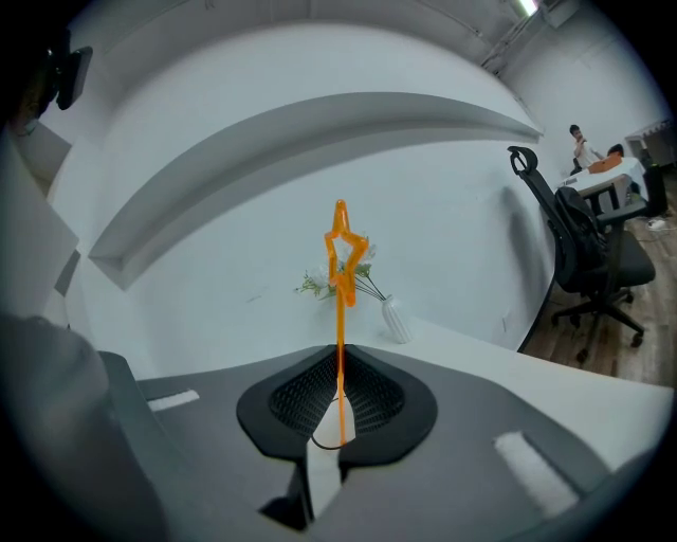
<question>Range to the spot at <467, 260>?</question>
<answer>545 mm</answer>
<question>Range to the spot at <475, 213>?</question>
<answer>575 mm</answer>
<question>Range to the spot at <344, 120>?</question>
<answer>458 mm</answer>
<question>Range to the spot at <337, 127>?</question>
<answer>485 mm</answer>
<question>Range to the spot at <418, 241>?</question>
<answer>512 mm</answer>
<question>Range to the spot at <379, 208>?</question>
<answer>499 mm</answer>
